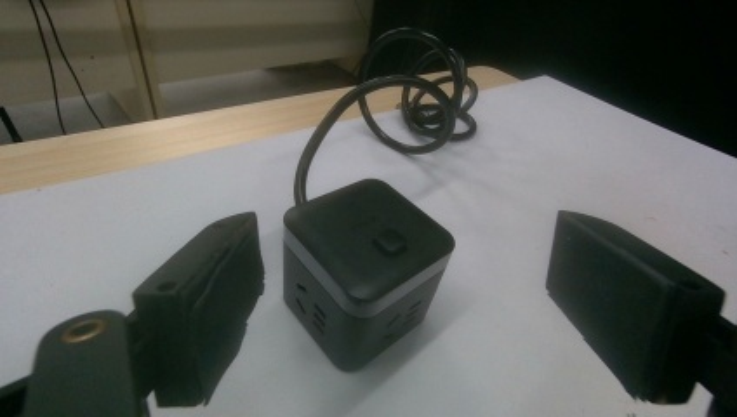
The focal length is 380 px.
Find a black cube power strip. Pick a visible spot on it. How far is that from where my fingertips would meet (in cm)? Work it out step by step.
Where the fingertips would meet: at (402, 230), depth ~ 11.2 cm
Black cube power strip: at (367, 247), depth ~ 15.5 cm
Forward = object depth - fingertip depth = 15.5 - 11.2 = 4.3 cm
Right of the fingertips ~ -1.0 cm
Down from the fingertips ~ 1.0 cm
Total distance = sqrt(forward**2 + right**2 + down**2) = sqrt(4.3**2 + (-1.0)**2 + 1.0**2) = 4.5 cm
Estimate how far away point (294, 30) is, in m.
1.471
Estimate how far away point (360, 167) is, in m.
0.301
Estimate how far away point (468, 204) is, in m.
0.285
